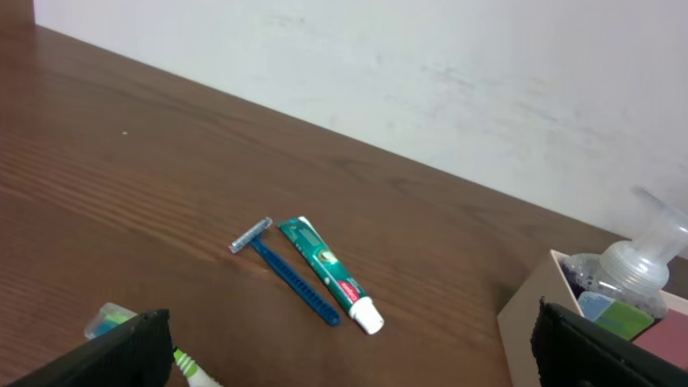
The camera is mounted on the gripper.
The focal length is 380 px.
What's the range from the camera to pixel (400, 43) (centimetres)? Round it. approx. 54 cm
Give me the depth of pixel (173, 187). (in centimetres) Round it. approx. 38 cm
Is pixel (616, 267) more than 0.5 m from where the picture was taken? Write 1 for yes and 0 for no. 0
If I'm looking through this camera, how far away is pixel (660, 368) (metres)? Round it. approx. 0.06 m
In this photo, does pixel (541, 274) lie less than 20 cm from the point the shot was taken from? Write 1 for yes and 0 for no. 0
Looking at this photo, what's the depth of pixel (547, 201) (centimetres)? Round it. approx. 64 cm
